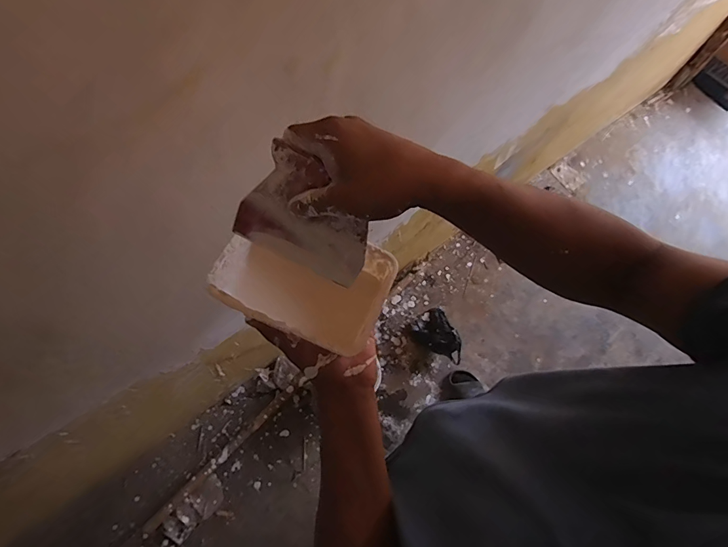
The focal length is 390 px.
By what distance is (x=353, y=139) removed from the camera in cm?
29.3

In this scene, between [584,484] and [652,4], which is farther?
[652,4]

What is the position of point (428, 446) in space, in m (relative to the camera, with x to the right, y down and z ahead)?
(0.079, 0.214, 0.479)

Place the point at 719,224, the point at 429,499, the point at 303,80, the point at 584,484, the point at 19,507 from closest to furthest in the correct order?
the point at 584,484 → the point at 429,499 → the point at 303,80 → the point at 19,507 → the point at 719,224

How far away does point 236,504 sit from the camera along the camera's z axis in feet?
4.018

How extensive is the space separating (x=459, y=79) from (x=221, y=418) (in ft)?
4.033

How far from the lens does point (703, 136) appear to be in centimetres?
164.7

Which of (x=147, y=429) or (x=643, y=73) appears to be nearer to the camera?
(x=147, y=429)

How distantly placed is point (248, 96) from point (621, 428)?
43.4cm

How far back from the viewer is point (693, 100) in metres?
1.687

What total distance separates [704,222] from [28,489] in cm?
247.2

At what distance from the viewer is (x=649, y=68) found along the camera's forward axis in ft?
5.311

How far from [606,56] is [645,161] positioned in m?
0.814

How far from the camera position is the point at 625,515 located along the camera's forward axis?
0.655ft

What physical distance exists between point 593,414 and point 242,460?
1.239 meters

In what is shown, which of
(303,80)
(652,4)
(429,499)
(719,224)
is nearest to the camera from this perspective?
(429,499)

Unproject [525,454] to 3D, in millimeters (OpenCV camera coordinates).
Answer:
(130, 145, 311)

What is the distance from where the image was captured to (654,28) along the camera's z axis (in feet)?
3.407

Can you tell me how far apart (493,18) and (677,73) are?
1.584 m

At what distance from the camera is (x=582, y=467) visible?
25.1cm

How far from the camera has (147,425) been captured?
49.33 inches

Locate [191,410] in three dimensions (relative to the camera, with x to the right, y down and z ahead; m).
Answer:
(-0.578, 0.459, 1.312)

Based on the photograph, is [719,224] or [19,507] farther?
[719,224]
